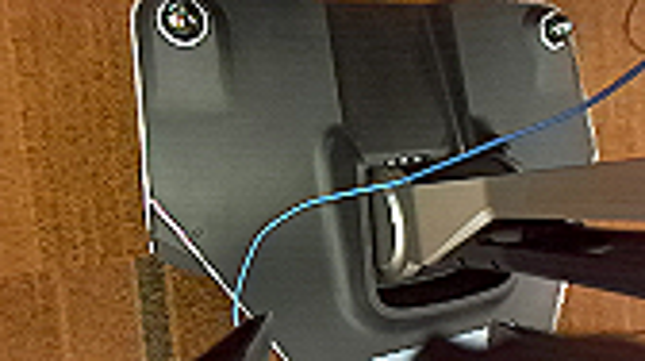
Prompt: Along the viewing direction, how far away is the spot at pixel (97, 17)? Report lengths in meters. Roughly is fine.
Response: 0.61 m

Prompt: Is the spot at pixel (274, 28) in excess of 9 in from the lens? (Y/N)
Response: Y

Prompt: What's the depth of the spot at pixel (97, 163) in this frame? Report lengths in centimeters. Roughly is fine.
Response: 61 cm

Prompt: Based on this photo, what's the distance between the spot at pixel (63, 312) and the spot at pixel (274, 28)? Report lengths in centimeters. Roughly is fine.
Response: 60 cm

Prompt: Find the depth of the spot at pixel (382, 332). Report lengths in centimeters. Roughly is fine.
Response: 43 cm

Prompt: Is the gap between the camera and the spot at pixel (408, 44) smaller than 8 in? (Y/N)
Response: N

